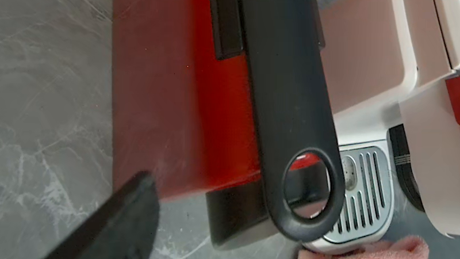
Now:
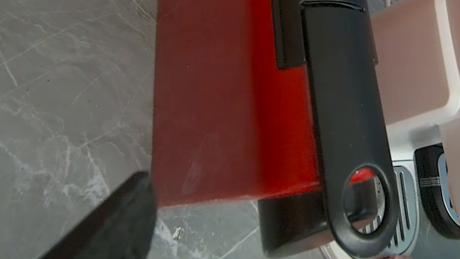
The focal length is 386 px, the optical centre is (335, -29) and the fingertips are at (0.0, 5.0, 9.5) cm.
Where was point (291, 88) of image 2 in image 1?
[230, 77]
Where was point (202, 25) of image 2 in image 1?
[162, 21]
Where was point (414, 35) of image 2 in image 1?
[372, 16]
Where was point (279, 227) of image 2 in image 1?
[226, 218]
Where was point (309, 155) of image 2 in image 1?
[250, 144]
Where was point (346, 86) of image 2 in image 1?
[287, 71]
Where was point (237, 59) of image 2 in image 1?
[180, 53]
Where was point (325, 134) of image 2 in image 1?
[264, 122]
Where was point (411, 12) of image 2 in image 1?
out of view
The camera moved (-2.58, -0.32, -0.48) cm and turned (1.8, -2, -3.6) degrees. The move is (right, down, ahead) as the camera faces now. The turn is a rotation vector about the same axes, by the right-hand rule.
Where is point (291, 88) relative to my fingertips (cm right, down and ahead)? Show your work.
In image 1: (230, 77)
Lens distortion: small
Without the rotation = (230, 77) rotated by (-1.8, 2, 3.6) degrees = (237, 83)
Disparity in x = 237 - 291 = -54 px
Pixels from centre = 237 - 335 = -98 px
Depth = (focal length × move right - pixels from centre × move ahead) / disparity = (386 × (-2.58) - (-98) × (-0.48)) / (-54) = (-995.88 - 47.04) / (-54) = -1042.92 / (-54) = 19.3 cm
Right of the camera ≈ -2.2 cm
Down from the camera ≈ 5.4 cm
Offset = (right, down, depth) - fingertips = (-2.2, 5.4, 19.3) - (0.0, 5.0, 9.5) = (-2.2, 0.4, 9.8) cm
Between the fingers? no
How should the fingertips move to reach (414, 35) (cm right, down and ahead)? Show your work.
In image 1: (372, 16)
Lens distortion: small
Without the rotation = (372, 16) rotated by (-1.8, 2, 3.6) degrees = (383, 31)
Disparity in x = 383 - 414 = -31 px
Pixels from centre = 383 - 335 = 48 px
Depth = (focal length × move right - pixels from centre × move ahead) / disparity = (386 × (-2.58) - 48 × (-0.48)) / (-31) = (-995.88 - (-23.04)) / (-31) = -972.84 / (-31) = 31.4 cm
Right of the camera ≈ 6.5 cm
Down from the camera ≈ 4.9 cm
Offset = (right, down, depth) - fingertips = (6.5, 4.9, 31.4) - (0.0, 5.0, 9.5) = (6.5, -0.1, 21.9) cm
Between the fingers? no
